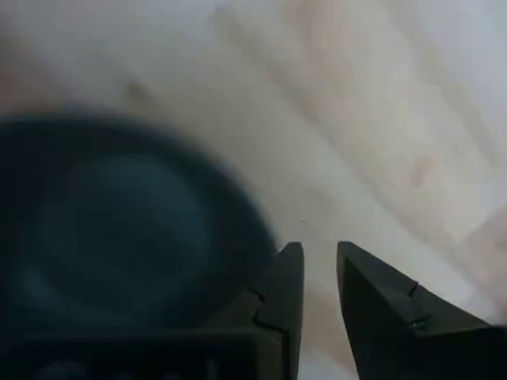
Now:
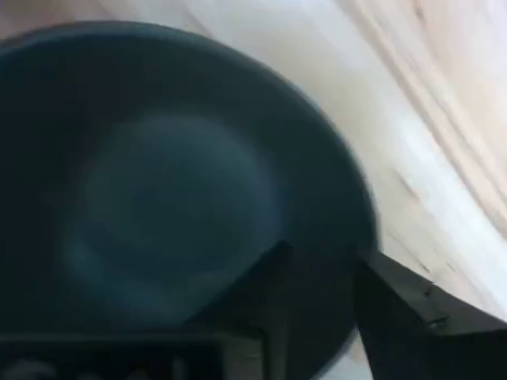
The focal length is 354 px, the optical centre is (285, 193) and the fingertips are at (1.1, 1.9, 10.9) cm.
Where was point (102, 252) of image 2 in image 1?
[53, 280]
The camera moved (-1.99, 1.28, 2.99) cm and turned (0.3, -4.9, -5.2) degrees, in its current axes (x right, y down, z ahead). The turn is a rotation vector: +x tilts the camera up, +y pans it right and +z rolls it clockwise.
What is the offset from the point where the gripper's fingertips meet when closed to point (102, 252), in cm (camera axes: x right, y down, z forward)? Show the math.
Same point in image 1: (53, 280)
Lens distortion: too large to triangulate
Depth by eye ~ 15.5 cm
Right of the camera = (x - centre x) * depth / focal length = (102 - 285) * 15.5 / 354 = -8.0 cm
Down from the camera = (y - centre y) * depth / focal length = (252 - 193) * 15.5 / 354 = 2.6 cm
From the fingertips = (right, down, depth) - fingertips = (-8.0, 2.6, 15.5) - (1.1, 1.9, 10.9) = (-9.1, 0.7, 4.6) cm
If I closed now, would that point be between the fingertips? no
